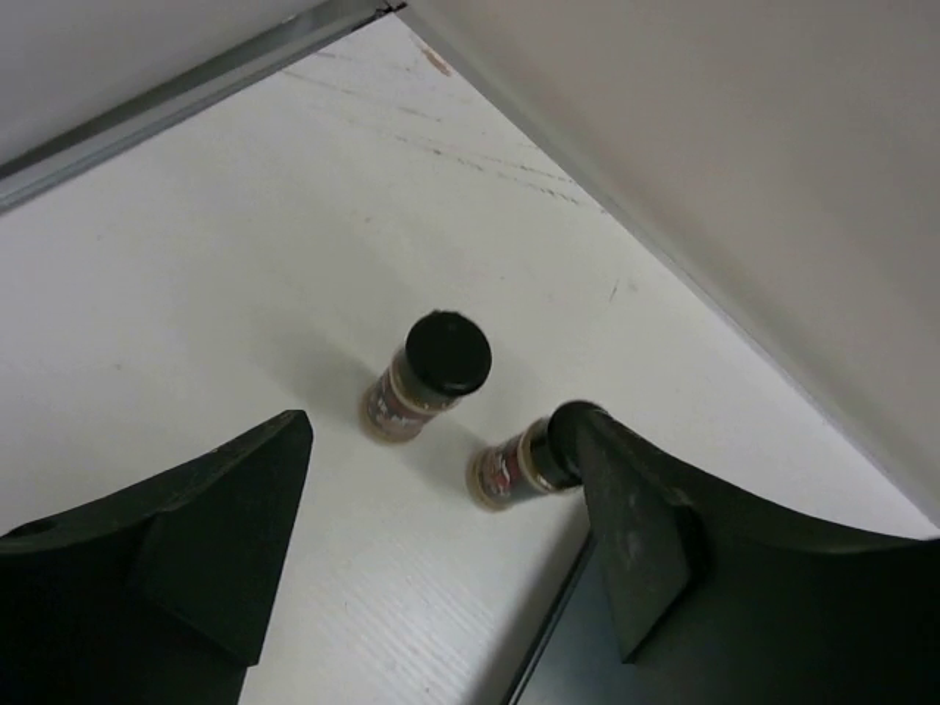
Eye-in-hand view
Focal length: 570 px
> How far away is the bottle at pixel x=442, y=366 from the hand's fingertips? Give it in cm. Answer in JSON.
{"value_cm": 10.4}
